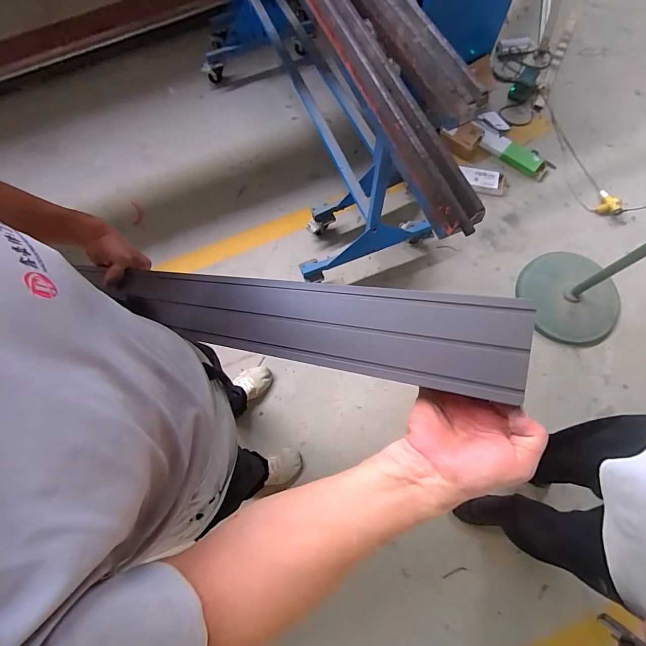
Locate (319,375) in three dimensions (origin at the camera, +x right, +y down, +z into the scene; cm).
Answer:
(-1.6, 22.0, 152.0)

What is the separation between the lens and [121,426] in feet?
0.921

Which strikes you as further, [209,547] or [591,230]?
[591,230]

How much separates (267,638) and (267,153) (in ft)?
6.797

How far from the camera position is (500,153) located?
1825 millimetres

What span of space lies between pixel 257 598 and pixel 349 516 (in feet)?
0.312

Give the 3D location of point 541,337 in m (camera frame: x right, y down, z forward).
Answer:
(0.940, 0.064, 1.575)

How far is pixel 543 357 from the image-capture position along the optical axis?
5.075ft

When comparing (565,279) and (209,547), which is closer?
(209,547)

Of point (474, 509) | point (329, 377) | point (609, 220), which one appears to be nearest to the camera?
point (474, 509)

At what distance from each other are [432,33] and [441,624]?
1.833 m

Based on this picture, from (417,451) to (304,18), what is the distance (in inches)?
96.20

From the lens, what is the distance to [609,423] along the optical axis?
33.41 inches

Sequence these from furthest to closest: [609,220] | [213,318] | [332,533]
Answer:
[609,220], [213,318], [332,533]

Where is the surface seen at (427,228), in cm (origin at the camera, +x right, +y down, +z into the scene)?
(44.2, -40.0, 154.1)

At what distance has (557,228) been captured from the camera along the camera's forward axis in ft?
5.669

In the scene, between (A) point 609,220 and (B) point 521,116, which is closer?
(A) point 609,220

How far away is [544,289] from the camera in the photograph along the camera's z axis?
157.4cm

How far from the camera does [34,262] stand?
0.922ft

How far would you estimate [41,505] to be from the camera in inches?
8.11

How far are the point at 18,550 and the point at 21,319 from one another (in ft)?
0.454

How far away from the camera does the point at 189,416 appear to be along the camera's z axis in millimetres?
414

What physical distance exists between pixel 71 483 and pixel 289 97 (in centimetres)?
226.8
